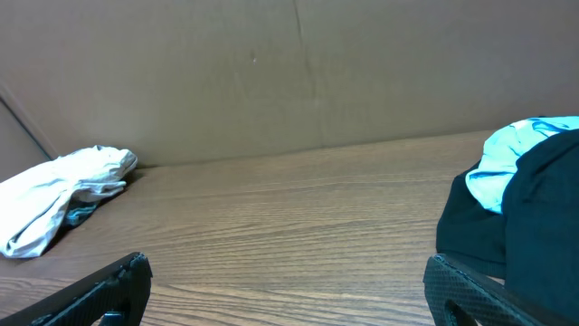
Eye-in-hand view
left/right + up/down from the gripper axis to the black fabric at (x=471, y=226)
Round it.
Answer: You'd move 0.21 m to the right and 0.13 m down.
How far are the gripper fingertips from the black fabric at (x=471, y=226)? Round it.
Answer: Estimated at 0.31 m.
